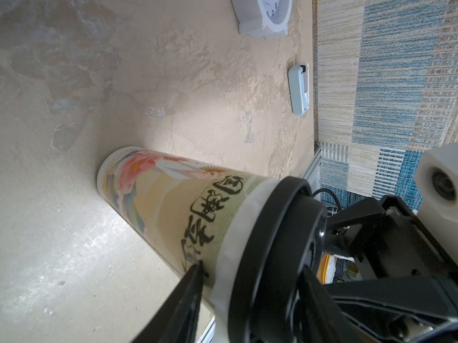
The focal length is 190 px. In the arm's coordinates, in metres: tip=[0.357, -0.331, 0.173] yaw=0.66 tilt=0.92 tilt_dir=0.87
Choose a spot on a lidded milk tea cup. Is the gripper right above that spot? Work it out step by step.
Lidded milk tea cup: at (169, 208)
Going straight down, the gripper lands at: (124, 190)
Error right in the picture ≈ -0.011 m, after correcting for the viewing angle (in raw pixels, the point is right of the landing spot)
Error up in the picture ≈ 0.023 m, after correcting for the viewing angle (in raw pixels, the point is below the landing spot)
Picture right, in the arm's axes = (cos(yaw), sin(yaw)) = (cos(0.66), sin(0.66)) = (0.790, 0.613)
Picture up, in the arm's axes = (-sin(yaw), cos(yaw)) = (-0.613, 0.790)
Move = error right × picture right + error up × picture up = -0.011 × (0.790, 0.613) + 0.023 × (-0.613, 0.790) = (-0.023, 0.011) m
Target = tip + move = (0.357, -0.331) + (-0.023, 0.011) = (0.334, -0.320) m
Length of the move = √((-0.023)² + 0.011²) = 0.025 m
Lined up (within 0.02 m)? 0.025 ≥ 0.02, so no
